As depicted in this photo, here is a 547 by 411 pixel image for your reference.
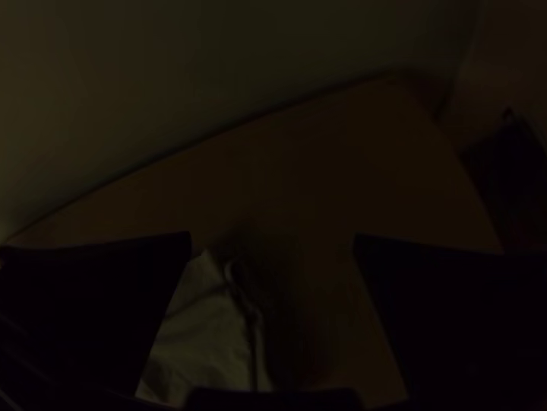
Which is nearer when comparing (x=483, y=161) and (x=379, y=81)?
(x=379, y=81)

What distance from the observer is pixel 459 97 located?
0.557m

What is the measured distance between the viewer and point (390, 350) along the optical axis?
0.834 ft

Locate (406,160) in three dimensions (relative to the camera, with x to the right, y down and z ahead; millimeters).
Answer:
(183, -58, 321)

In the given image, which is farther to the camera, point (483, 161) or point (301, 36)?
point (483, 161)

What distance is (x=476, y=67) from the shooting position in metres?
0.452

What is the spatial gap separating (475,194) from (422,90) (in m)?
0.352

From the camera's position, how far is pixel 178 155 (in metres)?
0.400

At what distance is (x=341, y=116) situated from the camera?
363mm

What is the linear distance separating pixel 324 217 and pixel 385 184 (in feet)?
0.302

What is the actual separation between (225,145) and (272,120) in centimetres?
8.2

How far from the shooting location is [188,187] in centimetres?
37.7

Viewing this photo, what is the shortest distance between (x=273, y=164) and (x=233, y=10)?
0.213 meters

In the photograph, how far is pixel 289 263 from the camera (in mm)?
313

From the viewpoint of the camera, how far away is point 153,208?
1.239 feet

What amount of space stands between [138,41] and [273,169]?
9.76 inches

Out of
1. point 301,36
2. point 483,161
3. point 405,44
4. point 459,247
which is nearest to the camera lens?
point 459,247

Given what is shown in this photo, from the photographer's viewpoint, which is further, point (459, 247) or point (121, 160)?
point (121, 160)

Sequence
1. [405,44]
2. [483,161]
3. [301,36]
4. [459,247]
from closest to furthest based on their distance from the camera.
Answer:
1. [459,247]
2. [301,36]
3. [405,44]
4. [483,161]

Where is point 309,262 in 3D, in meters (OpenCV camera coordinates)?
(0.043, 0.069, 0.308)

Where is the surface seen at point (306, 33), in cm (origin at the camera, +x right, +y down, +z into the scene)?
(4.7, -23.6, 30.4)

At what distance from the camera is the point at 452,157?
306 millimetres

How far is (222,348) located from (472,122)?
1.049 m
